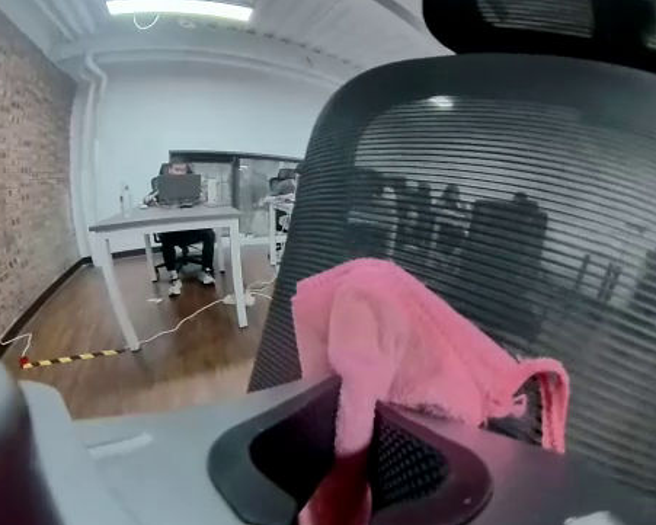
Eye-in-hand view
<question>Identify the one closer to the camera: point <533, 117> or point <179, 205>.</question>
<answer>It looks like point <533, 117> is nearer.</answer>
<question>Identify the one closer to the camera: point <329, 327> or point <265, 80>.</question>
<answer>It looks like point <329, 327> is nearer.</answer>
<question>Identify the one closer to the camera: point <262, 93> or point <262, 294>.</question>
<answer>It looks like point <262, 294> is nearer.</answer>
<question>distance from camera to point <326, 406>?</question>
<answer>0.3 ft from the camera.</answer>
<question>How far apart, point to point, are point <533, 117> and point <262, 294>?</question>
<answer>Looks like 6.3 ft.</answer>
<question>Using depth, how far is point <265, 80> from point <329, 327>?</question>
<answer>11.9 ft or so.</answer>
